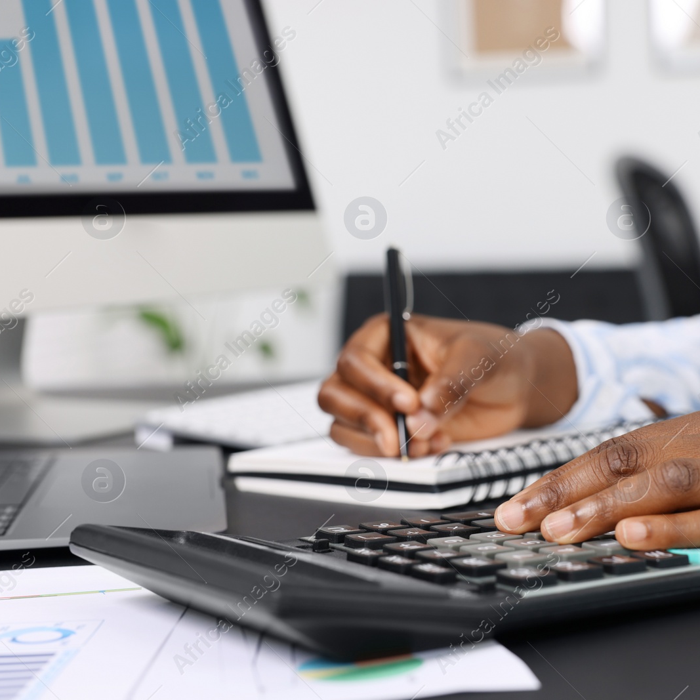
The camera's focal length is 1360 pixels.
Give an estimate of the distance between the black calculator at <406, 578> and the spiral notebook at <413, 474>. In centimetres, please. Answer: 15.9 centimetres
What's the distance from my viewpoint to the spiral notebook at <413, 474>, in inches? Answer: 22.4 inches
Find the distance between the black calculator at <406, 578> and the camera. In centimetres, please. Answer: 41.2 centimetres
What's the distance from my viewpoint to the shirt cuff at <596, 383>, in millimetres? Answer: 744 millimetres
